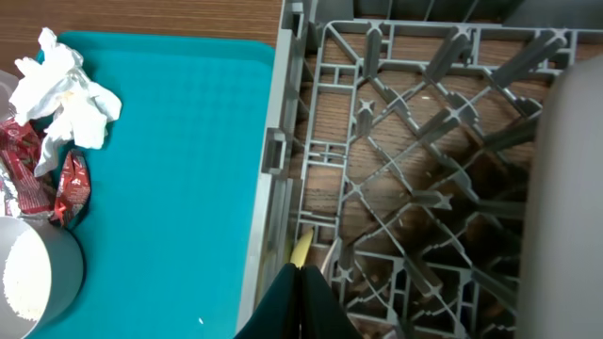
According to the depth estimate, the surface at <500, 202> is 22.0 centimeters from the camera.
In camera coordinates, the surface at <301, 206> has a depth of 27.4 centimeters.
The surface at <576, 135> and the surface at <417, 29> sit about 18.2 centimeters from each other.
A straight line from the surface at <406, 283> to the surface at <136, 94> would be 32.7 centimeters long.
